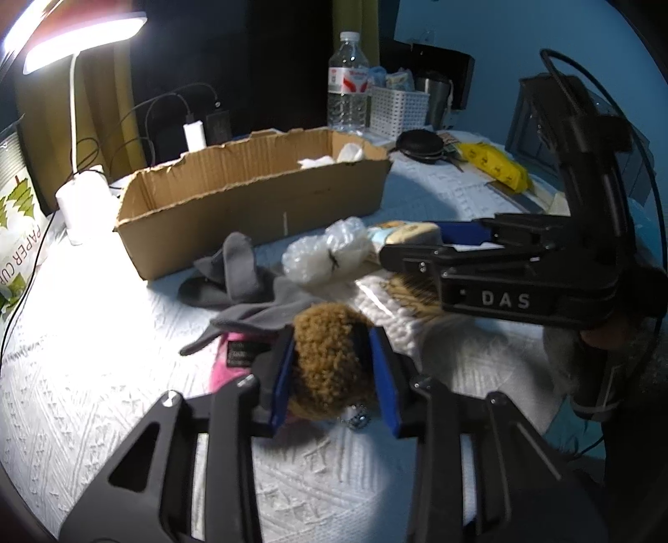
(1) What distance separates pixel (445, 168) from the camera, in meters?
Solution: About 0.391 m
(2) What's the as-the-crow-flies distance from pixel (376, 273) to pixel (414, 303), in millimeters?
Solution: About 36 mm
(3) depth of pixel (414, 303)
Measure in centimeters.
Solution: About 15.7 cm
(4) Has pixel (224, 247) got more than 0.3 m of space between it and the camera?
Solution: No
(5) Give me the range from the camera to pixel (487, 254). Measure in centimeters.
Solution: About 10.4 cm
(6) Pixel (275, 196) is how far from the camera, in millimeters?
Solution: About 197 mm
